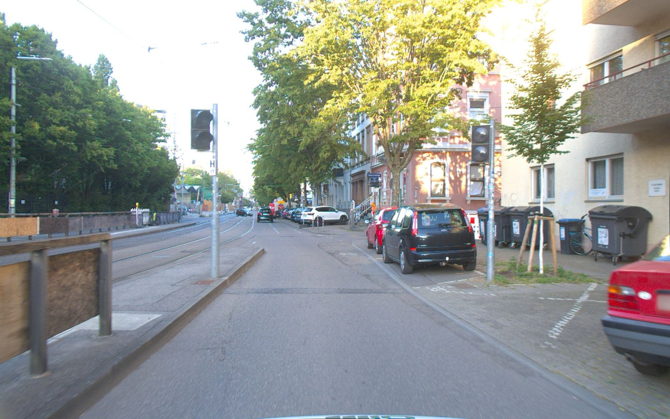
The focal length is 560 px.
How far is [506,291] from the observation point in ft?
34.0

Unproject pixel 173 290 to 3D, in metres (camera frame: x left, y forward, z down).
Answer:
(2.71, 9.13, 1.31)

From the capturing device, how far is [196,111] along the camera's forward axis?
10.8 metres

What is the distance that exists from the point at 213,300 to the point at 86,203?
2043 inches

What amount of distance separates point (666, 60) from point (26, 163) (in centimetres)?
4317

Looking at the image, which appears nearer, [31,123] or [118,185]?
[31,123]

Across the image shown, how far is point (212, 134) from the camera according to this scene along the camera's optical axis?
10.8 meters

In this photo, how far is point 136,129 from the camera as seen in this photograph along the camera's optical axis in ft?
181

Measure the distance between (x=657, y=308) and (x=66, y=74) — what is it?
49189mm

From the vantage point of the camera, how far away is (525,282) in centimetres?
1132

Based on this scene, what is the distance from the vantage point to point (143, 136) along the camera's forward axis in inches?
2265

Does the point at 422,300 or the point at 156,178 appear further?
the point at 156,178

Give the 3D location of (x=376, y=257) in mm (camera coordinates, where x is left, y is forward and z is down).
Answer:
(-1103, 17481, 1524)

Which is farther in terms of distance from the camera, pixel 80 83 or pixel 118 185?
pixel 118 185

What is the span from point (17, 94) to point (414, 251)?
128 ft

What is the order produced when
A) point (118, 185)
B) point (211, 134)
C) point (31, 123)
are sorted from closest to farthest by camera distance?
point (211, 134), point (31, 123), point (118, 185)

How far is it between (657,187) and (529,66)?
4965mm

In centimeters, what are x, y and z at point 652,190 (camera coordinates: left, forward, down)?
(-805, 1454, -39)

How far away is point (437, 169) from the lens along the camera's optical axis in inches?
1391

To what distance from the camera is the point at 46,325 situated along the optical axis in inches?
181

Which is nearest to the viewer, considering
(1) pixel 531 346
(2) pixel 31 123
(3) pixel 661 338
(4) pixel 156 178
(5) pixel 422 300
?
(3) pixel 661 338

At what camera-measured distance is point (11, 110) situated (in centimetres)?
3831

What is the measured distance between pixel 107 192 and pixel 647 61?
2279 inches
